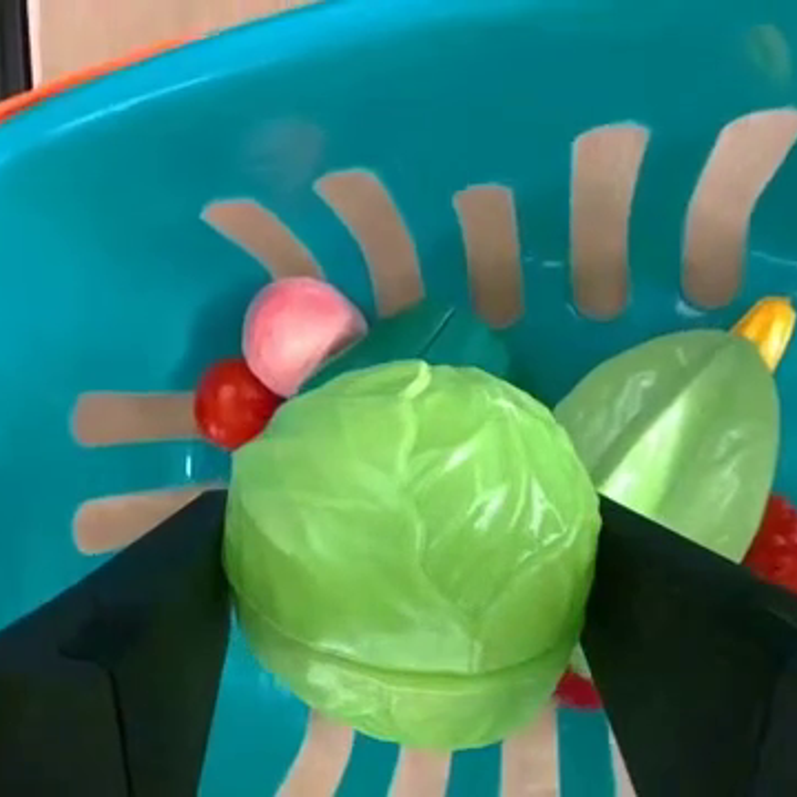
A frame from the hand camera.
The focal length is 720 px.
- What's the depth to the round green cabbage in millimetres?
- 83mm.
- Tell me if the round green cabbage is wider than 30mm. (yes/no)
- Yes.
